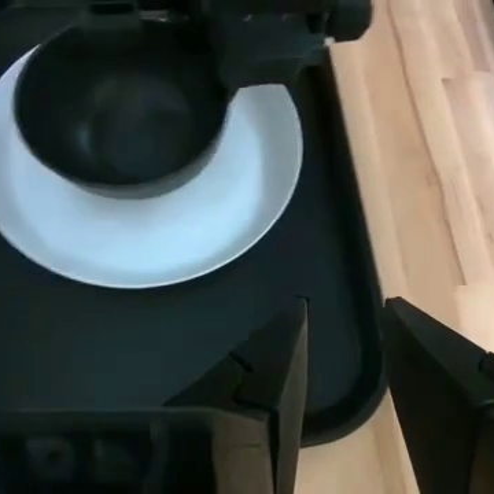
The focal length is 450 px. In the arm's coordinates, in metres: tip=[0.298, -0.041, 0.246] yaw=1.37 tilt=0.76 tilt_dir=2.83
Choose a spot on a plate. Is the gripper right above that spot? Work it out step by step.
Plate: pixel (117, 242)
Where the gripper would land: (288, 397)
Offset right in the image ≈ -0.141 m
Offset up in the image ≈ 0.114 m
Image right, in the arm's axes = (cos(yaw), sin(yaw)) = (cos(1.37), sin(1.37)) = (0.199, 0.980)
Image up, in the arm's axes = (-sin(yaw), cos(yaw)) = (-0.980, 0.199)
Move = offset right * image right + offset up * image up = -0.141 * (0.199, 0.980) + 0.114 * (-0.980, 0.199) = (-0.140, -0.115) m
New position = tip + move = (0.298, -0.041) + (-0.140, -0.115) = (0.158, -0.156) m
Length of the move = sqrt((-0.140)^2 + (-0.115)^2) = 0.181 m
Lined up (within 0.02 m)? 0.181 >= 0.02, so no
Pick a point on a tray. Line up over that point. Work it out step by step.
Tray: pixel (7, 338)
Where the gripper would land: (288, 397)
Offset right in the image ≈ -0.210 m
Offset up in the image ≈ 0.037 m
Image right, in the arm's axes = (cos(yaw), sin(yaw)) = (cos(1.37), sin(1.37)) = (0.199, 0.980)
Image up, in the arm's axes = (-sin(yaw), cos(yaw)) = (-0.980, 0.199)
Move = offset right * image right + offset up * image up = -0.210 * (0.199, 0.980) + 0.037 * (-0.980, 0.199) = (-0.078, -0.198) m
New position = tip + move = (0.298, -0.041) + (-0.078, -0.198) = (0.220, -0.239) m
Length of the move = sqrt((-0.078)^2 + (-0.198)^2) = 0.213 m
Lined up before the move (within 0.02 m)? 0.213 >= 0.02, so no
